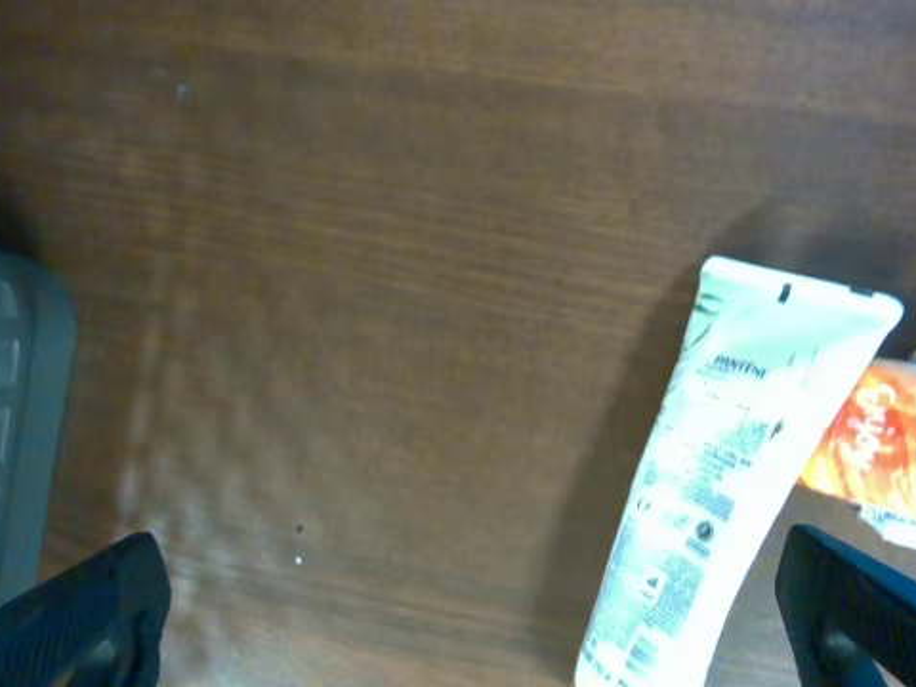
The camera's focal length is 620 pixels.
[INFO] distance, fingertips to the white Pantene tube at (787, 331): 18.3 centimeters
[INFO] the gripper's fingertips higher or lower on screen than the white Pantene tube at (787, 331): lower
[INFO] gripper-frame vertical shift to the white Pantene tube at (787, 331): down 2.5 centimeters
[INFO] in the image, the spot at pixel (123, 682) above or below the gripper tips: below
